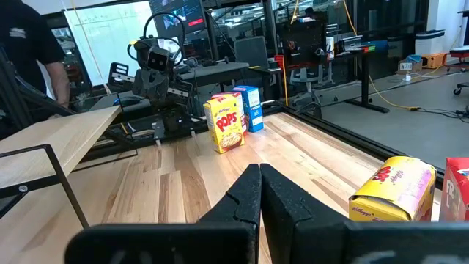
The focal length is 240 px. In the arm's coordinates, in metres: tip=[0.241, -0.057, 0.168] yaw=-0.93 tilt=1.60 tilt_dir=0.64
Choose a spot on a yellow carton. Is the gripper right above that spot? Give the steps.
Yellow carton: at (393, 198)
Where the gripper would land: below the picture
Offset right in the picture ≈ 0.090 m
Offset up in the picture ≈ 0.046 m
Picture right, in the arm's axes = (cos(yaw), sin(yaw)) = (cos(-0.93), sin(-0.93)) = (0.598, -0.802)
Picture up, in the arm's axes = (-sin(yaw), cos(yaw)) = (0.802, 0.598)
Move = offset right * picture right + offset up * picture up = 0.090 * (0.598, -0.802) + 0.046 * (0.802, 0.598) = (0.091, -0.045) m
Target = tip + move = (0.241, -0.057) + (0.091, -0.045) = (0.332, -0.102) m
Length of the move = sqrt(0.091^2 + (-0.045)^2) = 0.102 m
Lined up (within 0.02 m)? 0.102 >= 0.02, so no
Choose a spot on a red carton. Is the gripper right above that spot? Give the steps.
Red carton: at (455, 195)
Where the gripper would land: below the picture
Offset right in the picture ≈ 0.152 m
Offset up in the picture ≈ 0.066 m
Picture right, in the arm's axes = (cos(yaw), sin(yaw)) = (cos(-0.93), sin(-0.93)) = (0.598, -0.802)
Picture up, in the arm's axes = (-sin(yaw), cos(yaw)) = (0.802, 0.598)
Move = offset right * picture right + offset up * picture up = 0.152 * (0.598, -0.802) + 0.066 * (0.802, 0.598) = (0.144, -0.082) m
Target = tip + move = (0.241, -0.057) + (0.144, -0.082) = (0.385, -0.139) m
Length of the move = sqrt(0.144^2 + (-0.082)^2) = 0.166 m
Lined up (within 0.02 m)? 0.166 >= 0.02, so no
